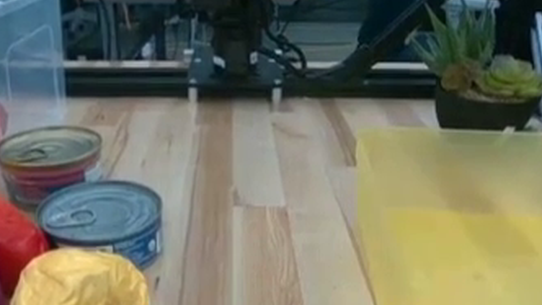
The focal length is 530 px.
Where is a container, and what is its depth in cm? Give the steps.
Position in the image: (102, 216)
Edge pixels: (44, 201), (160, 231)
Apparent size = √((160 - 44)² + (231 - 201)²) = 120 px
True size ≈ 8.7 cm
Depth = focal length × true size / apparent size = 530 × 8.7 / 120 = 38.4 cm
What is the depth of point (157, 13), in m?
2.744
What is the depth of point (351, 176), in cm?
48.7
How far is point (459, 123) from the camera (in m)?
0.531
